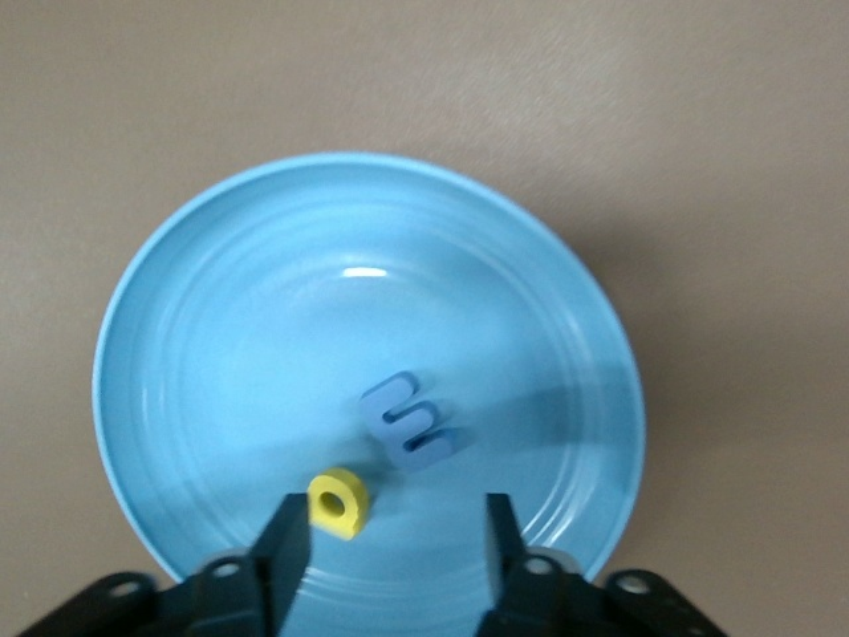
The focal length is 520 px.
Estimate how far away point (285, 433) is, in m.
0.20
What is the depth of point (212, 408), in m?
0.20
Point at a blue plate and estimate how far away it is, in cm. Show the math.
Location: (159, 304)
Edge pixels: (93, 395), (641, 395)
Size in the image = 641 - 93 = 548 px
Physical size ~ 19.2 cm
Depth = focal length * physical size / size in the image = 520 * 19.2 / 548 = 18.2 cm
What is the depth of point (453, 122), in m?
0.17
